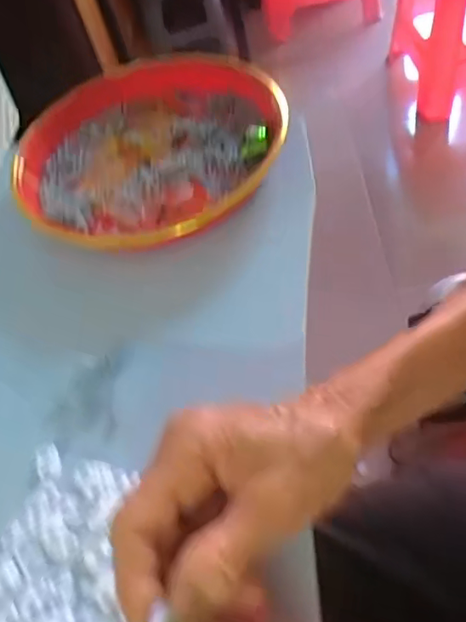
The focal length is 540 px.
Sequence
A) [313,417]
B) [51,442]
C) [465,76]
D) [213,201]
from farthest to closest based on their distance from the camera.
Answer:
[465,76], [213,201], [51,442], [313,417]

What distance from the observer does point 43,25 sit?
1.810 meters

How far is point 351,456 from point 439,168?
1.637m

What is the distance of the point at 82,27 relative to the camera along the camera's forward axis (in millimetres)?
1903

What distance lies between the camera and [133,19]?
2487mm

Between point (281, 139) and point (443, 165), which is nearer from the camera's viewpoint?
point (281, 139)

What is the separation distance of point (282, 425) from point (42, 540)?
0.148m

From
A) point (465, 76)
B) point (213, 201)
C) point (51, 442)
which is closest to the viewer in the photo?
point (51, 442)

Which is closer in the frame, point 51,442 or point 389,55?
point 51,442

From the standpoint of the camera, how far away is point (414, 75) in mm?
1957

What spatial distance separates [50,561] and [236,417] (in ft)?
0.427

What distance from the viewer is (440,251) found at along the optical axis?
1836 mm

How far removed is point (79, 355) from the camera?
356 millimetres

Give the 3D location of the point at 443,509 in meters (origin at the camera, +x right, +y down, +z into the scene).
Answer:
(0.168, 0.158, 0.436)

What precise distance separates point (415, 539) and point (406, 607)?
49 millimetres

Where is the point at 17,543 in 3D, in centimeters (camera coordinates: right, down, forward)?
(-11.2, 12.0, 28.4)

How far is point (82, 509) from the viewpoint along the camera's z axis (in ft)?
0.947

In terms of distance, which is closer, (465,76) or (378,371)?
(378,371)

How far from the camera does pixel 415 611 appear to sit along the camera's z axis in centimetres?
41.9

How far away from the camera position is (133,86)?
0.511m

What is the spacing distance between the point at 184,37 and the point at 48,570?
2.568 meters

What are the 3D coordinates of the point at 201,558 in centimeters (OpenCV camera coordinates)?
(-1.1, 9.1, 20.1)

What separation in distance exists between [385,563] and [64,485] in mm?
273
